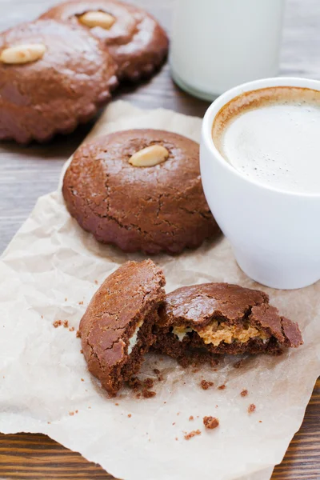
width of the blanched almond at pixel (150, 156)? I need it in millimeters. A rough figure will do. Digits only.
10

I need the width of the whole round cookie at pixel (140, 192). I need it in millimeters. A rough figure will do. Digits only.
78

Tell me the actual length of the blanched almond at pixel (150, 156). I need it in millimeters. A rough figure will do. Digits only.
19

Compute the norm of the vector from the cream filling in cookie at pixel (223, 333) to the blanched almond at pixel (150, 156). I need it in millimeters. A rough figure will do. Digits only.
103

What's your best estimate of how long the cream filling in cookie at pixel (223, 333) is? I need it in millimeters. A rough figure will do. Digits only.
41

